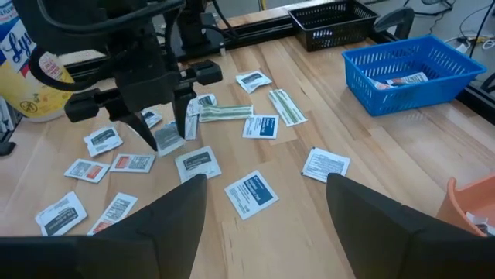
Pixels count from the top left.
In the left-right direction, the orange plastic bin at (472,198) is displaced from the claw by 20.9 cm to the right.
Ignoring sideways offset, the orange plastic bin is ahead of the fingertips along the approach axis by 11.0 cm.
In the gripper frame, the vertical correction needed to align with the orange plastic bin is 8.1 cm down.
